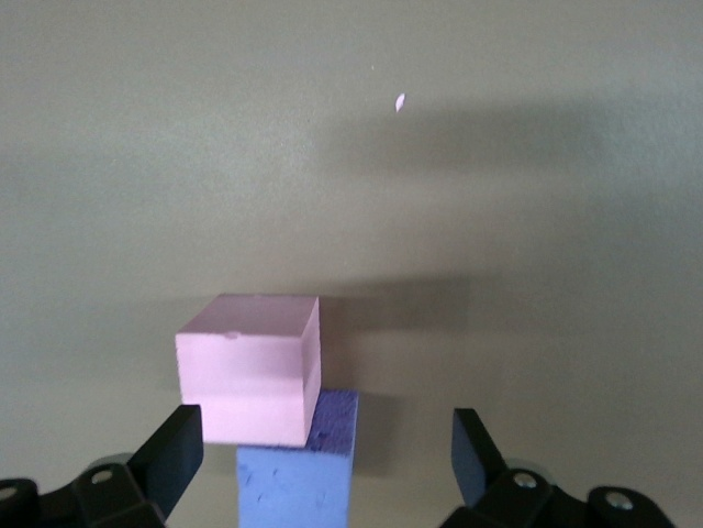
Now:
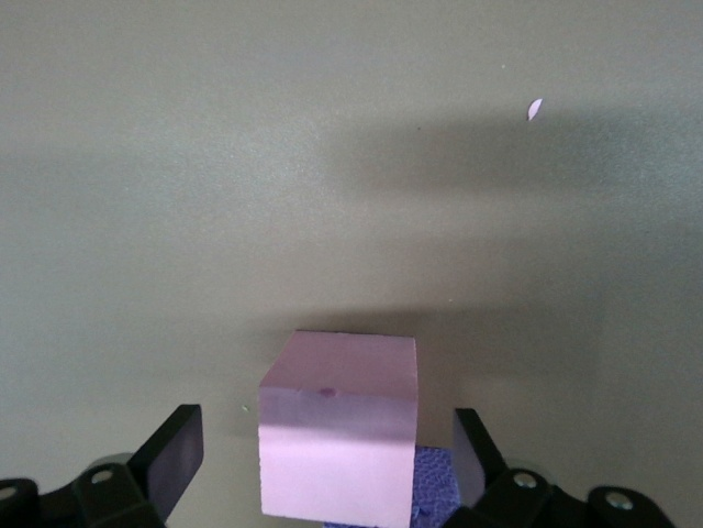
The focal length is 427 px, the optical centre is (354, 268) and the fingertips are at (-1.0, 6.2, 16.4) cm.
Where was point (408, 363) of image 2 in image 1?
[304, 314]
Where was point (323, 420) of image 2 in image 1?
[229, 359]
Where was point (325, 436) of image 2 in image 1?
[232, 372]
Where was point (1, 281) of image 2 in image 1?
out of view
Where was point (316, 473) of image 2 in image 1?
[228, 403]
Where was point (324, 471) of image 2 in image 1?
[234, 401]
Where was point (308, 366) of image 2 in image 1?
[221, 319]
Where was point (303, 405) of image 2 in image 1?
[212, 347]
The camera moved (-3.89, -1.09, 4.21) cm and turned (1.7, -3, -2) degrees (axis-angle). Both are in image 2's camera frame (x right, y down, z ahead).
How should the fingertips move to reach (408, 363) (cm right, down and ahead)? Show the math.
Match in image 1: (304, 314)
Lens distortion: small
Without the rotation = (304, 314) rotated by (-1.7, 3, 2) degrees = (325, 325)
Shift in x = 325 - 408 = -83 px
Pixels from centre = 325 - 354 = -29 px
Depth = (focal length * move right - pixels from centre * move ahead) / shift = (427 * (-3.89) - (-29) * 4.21) / (-83) = (-1661.03 - (-122.09)) / (-83) = -1538.94 / (-83) = 18.5 cm
Right of the camera = (x - centre x) * depth / focal length = (408 - 354) * 18.5 / 427 = 2.3 cm
Down from the camera = (y - centre y) * depth / focal length = (363 - 268) * 18.5 / 427 = 4.1 cm
Offset = (right, down, depth) - fingertips = (2.3, 4.1, 18.5) - (-1.0, 6.2, 16.4) = (3.3, -2.1, 2.1) cm
Between the fingers? no
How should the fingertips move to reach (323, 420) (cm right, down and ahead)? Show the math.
Match in image 1: (229, 359)
Lens distortion: small
Without the rotation = (229, 359) rotated by (-1.7, 3, 2) degrees = (249, 367)
Shift in x = 249 - 323 = -74 px
Pixels from centre = 249 - 354 = -105 px
Depth = (focal length * move right - pixels from centre * move ahead) / shift = (427 * (-3.89) - (-105) * 4.21) / (-74) = (-1661.03 - (-442.05)) / (-74) = -1218.98 / (-74) = 16.5 cm
Right of the camera = (x - centre x) * depth / focal length = (323 - 354) * 16.5 / 427 = -1.2 cm
Down from the camera = (y - centre y) * depth / focal length = (420 - 268) * 16.5 / 427 = 5.9 cm
Offset = (right, down, depth) - fingertips = (-1.2, 5.9, 16.5) - (-1.0, 6.2, 16.4) = (-0.2, -0.3, 0.1) cm
Between the fingers? yes
